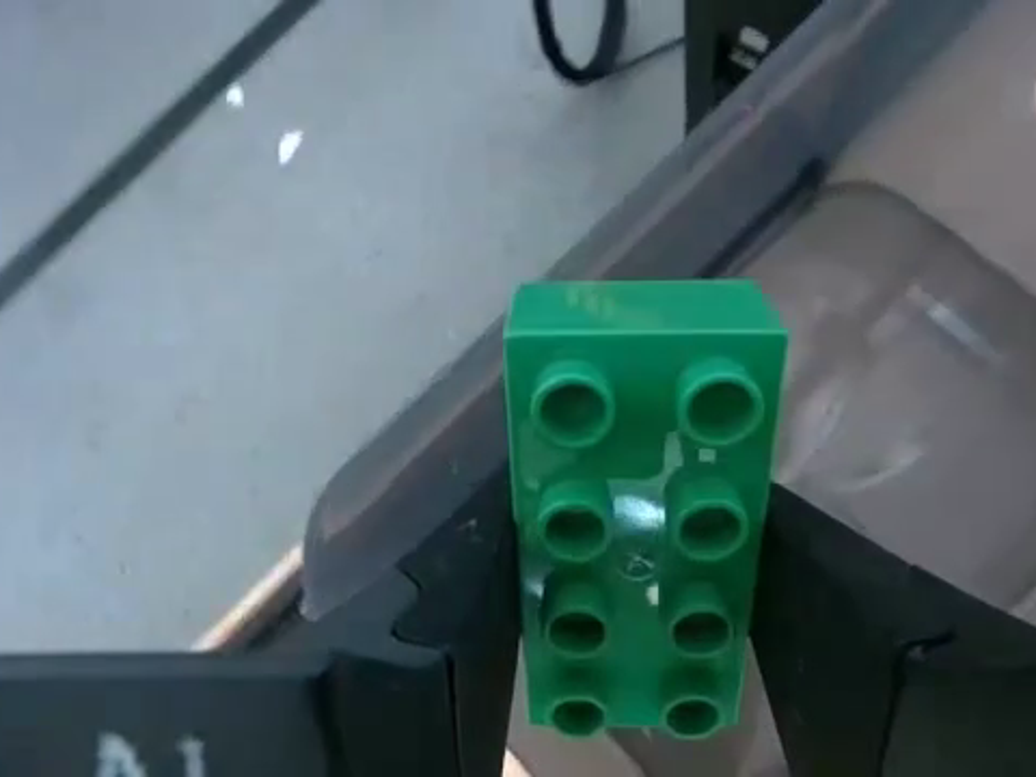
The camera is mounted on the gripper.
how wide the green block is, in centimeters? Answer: 3.1
